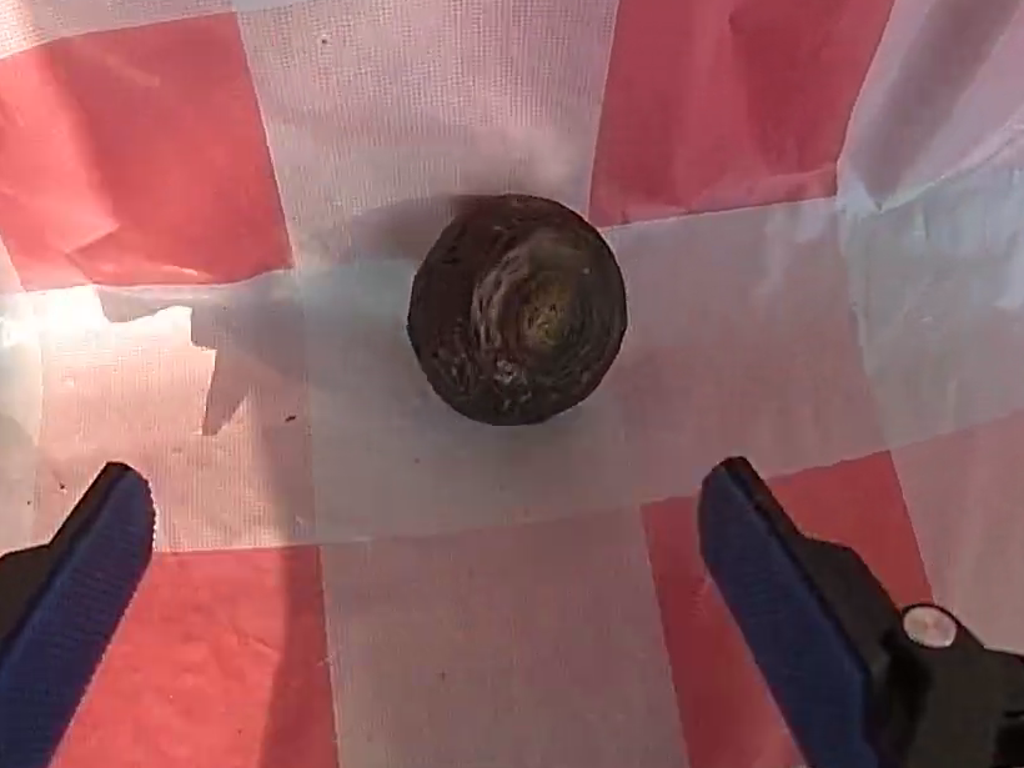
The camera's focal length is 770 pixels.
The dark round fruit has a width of 0.034m.
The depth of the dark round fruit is 0.116m.
